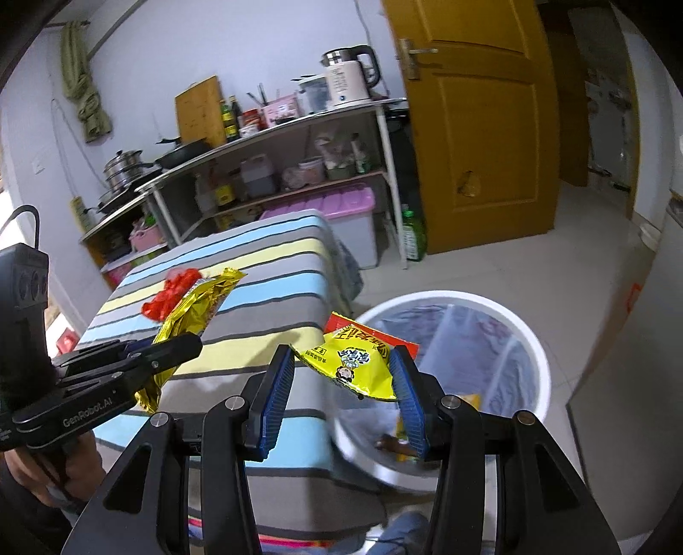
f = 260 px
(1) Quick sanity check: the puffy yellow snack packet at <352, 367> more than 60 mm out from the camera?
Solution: Yes.
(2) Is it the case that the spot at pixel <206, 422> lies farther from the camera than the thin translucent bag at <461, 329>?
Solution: No.
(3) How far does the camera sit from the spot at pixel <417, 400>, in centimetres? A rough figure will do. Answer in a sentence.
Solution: The spot at pixel <417, 400> appears at a camera distance of 8 cm.
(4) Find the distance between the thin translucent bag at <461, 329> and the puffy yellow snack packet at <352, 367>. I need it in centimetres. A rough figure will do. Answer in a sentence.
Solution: Taking depth into account, the thin translucent bag at <461, 329> and the puffy yellow snack packet at <352, 367> are 26 cm apart.
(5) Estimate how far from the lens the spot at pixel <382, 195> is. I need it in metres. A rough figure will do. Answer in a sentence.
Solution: The spot at pixel <382, 195> has a depth from the camera of 1.36 m.
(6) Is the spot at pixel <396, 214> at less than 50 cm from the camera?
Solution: No.
